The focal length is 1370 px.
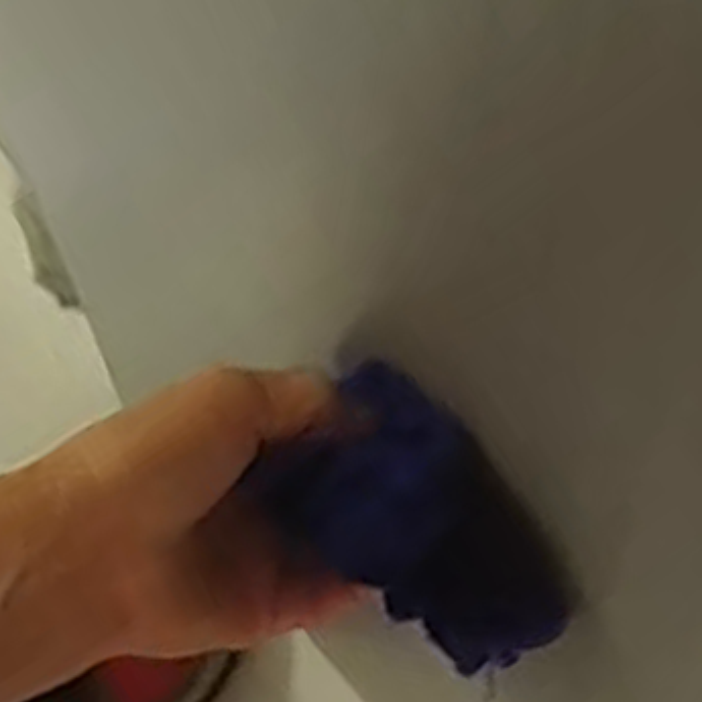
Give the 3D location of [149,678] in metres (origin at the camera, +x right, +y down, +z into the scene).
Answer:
(-0.101, 0.165, 0.677)

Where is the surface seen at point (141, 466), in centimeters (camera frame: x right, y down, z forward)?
(-5.6, 3.1, 36.4)

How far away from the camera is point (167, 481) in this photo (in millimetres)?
367

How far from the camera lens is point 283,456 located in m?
0.388

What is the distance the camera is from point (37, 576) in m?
0.349

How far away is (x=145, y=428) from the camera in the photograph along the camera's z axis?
0.372 metres

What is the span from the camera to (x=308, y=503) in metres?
0.380

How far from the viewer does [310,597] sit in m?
0.396

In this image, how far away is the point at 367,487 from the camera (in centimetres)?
36.8

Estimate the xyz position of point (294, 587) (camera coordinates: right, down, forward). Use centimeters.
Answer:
(-1.7, 7.0, 39.8)

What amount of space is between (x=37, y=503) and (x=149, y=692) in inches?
13.86

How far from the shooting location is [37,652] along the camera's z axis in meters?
0.350

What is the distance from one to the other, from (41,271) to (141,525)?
59.8 cm

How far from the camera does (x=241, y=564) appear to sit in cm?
38.1

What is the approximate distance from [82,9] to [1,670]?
0.843 meters
